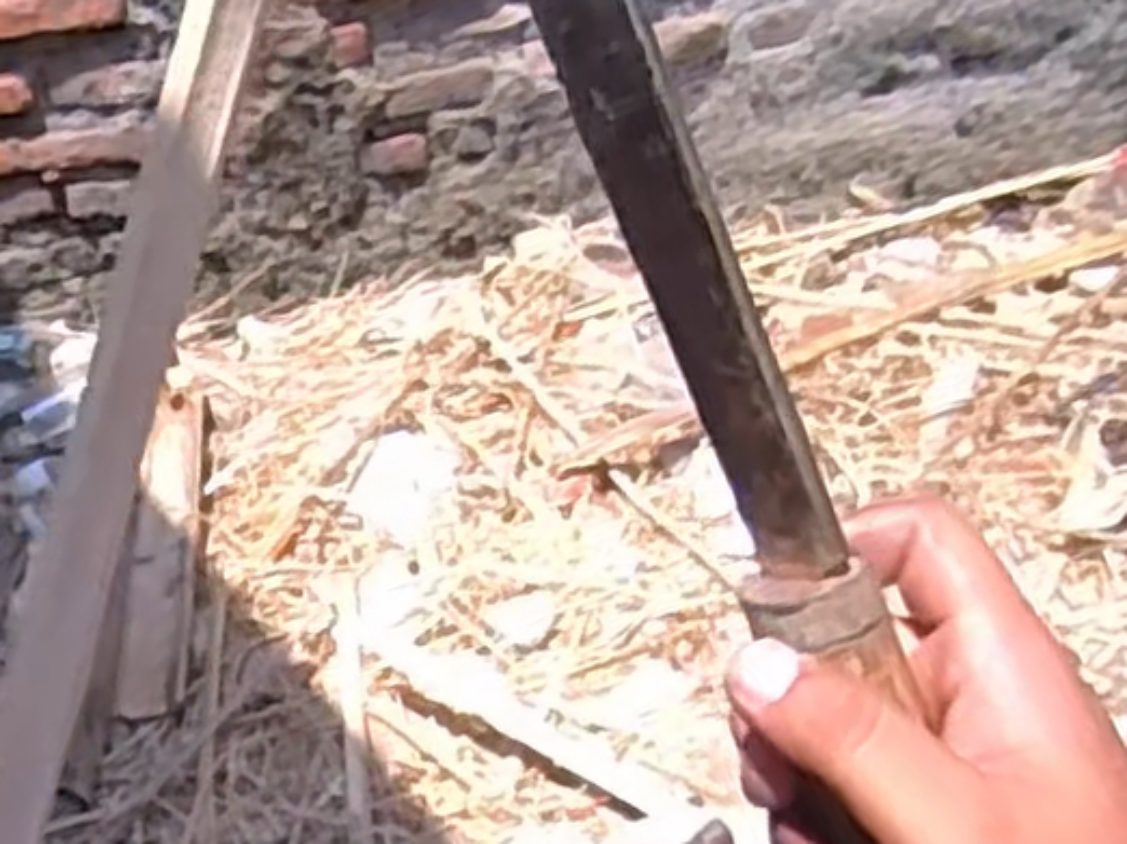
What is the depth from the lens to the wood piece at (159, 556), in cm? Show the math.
Edges: (179, 390), (145, 721)
Physical size across the view ≈ 28.4 cm
Size in the image = √((179 - 145)² + (721 - 390)²) = 333 px
Focal length ≈ 1470 px
Depth = focal length × physical size / size in the image = 1470 × 28.4 / 333 = 125.4 cm
